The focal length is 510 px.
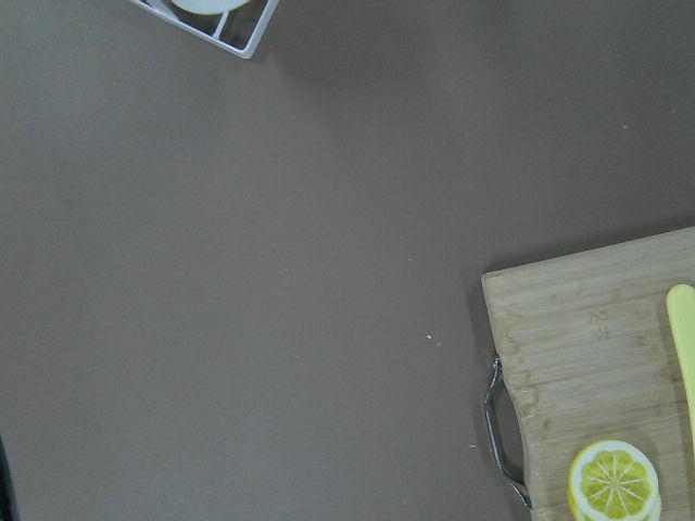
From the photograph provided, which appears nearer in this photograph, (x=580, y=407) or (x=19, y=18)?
(x=580, y=407)

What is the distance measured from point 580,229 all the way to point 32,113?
0.42 m

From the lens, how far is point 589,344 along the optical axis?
1.167ft

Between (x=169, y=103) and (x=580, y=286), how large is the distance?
0.33m

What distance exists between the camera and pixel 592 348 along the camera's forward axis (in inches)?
14.00

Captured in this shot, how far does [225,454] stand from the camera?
15.47 inches

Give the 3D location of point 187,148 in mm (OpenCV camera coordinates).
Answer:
(-122, -87, 382)

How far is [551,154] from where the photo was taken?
366 mm

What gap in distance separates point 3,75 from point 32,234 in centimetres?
12.5

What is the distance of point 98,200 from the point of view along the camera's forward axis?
388mm

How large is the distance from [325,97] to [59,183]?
0.22 meters

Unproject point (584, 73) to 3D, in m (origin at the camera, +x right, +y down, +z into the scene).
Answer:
(0.170, -0.137, 0.362)

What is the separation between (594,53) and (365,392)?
29.8 centimetres

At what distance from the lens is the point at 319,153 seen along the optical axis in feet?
1.24

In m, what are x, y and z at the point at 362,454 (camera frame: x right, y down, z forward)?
(0.011, 0.146, 0.386)

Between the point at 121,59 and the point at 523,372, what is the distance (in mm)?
378

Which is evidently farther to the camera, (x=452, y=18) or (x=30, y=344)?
(x=30, y=344)

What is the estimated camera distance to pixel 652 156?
0.36 metres

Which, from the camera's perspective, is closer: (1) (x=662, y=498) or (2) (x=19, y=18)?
(1) (x=662, y=498)

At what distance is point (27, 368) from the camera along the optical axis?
1.308 feet

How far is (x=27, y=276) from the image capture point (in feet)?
1.30
